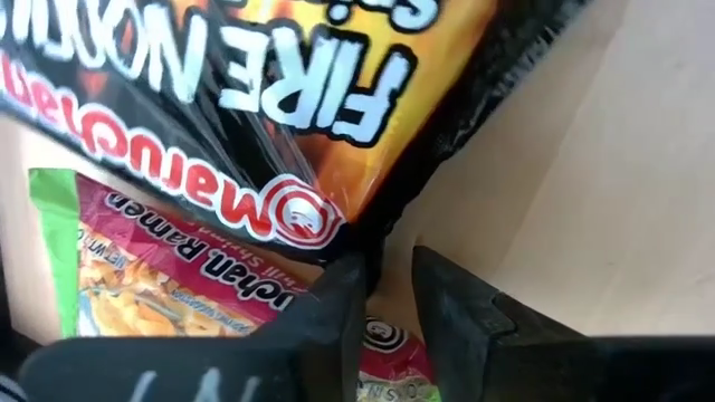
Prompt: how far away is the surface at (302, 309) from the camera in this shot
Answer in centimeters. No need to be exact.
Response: 7 cm

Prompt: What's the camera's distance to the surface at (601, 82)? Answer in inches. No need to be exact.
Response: 3 in

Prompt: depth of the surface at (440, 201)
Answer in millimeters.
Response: 100 mm

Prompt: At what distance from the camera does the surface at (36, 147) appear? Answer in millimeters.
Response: 140 mm

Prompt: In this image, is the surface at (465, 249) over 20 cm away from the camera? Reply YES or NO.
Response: NO

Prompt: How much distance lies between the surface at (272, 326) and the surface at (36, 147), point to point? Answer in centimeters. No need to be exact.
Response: 14 cm

